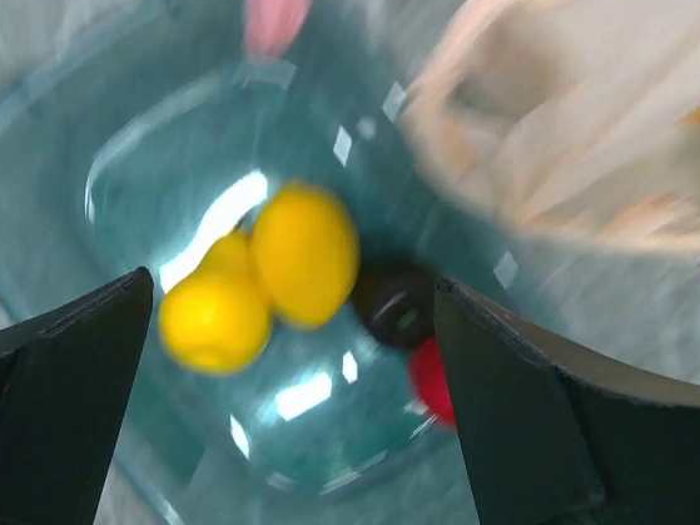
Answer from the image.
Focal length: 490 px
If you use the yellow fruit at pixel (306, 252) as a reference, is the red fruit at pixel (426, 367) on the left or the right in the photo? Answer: Right.
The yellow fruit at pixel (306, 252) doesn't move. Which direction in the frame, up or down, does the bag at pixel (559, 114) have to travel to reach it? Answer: Down.
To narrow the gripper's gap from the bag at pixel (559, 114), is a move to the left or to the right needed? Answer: Right.
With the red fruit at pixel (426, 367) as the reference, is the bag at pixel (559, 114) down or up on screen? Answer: Up.
